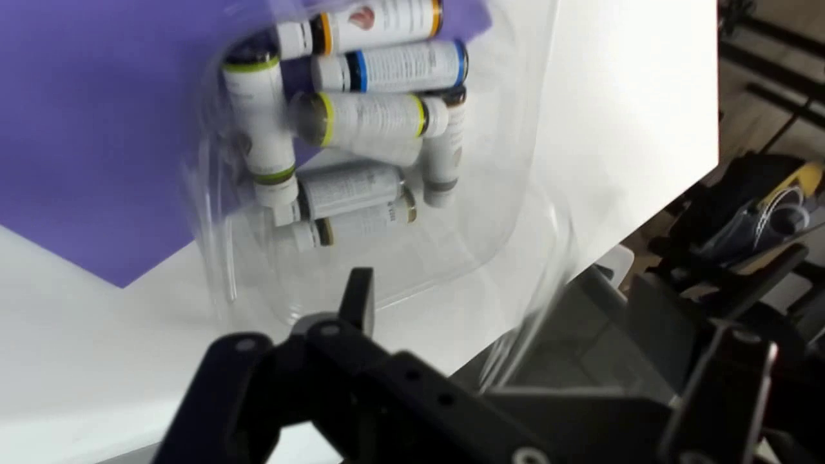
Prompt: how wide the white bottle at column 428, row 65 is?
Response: 1.9 centimetres or so.

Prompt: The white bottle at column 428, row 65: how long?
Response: 7.6 centimetres.

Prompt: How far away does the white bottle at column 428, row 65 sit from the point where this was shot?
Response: 22.2 centimetres from the camera.

